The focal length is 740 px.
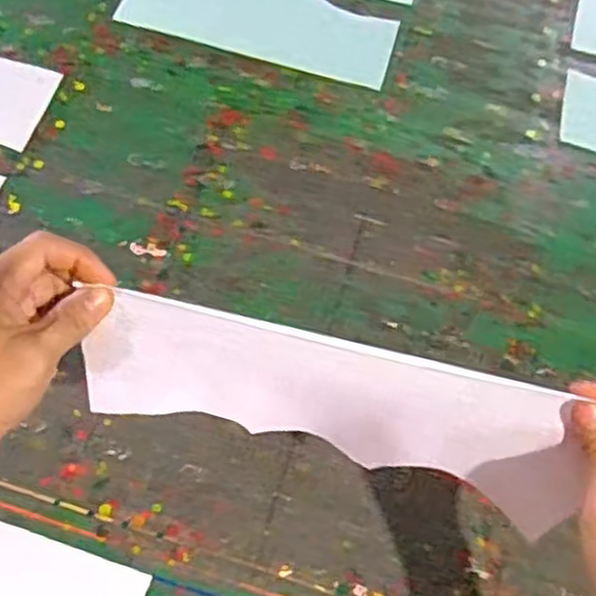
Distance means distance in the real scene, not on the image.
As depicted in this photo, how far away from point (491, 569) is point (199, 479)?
0.244 metres

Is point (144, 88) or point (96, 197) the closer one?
point (96, 197)

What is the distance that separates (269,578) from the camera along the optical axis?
56.4 centimetres

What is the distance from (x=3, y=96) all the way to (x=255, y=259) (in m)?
0.323

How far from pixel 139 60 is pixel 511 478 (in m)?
0.611

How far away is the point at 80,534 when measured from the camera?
54.6 centimetres

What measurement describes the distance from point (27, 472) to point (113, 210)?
28.2 cm

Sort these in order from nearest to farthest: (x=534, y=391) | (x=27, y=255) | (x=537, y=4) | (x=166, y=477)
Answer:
(x=27, y=255), (x=534, y=391), (x=166, y=477), (x=537, y=4)

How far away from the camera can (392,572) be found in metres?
0.588

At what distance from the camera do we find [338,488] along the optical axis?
0.614 metres

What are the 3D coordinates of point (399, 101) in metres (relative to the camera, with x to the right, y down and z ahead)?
(0.103, -0.207, 0.862)

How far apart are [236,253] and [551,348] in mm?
310

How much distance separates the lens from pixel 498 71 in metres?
0.919

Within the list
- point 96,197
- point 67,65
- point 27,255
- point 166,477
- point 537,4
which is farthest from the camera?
point 537,4

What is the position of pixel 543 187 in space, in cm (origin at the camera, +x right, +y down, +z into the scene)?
(24.7, -10.8, 83.4)

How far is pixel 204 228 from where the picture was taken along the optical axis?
2.389ft

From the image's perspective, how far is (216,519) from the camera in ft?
1.909

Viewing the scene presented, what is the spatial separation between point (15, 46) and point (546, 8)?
24.56 inches

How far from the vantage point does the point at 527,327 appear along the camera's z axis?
73.5cm

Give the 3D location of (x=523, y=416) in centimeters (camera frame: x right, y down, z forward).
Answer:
(12.3, 6.8, 43.2)

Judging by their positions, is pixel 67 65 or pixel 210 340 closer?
pixel 210 340

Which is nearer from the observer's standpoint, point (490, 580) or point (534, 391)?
point (534, 391)

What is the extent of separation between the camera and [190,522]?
0.572 metres
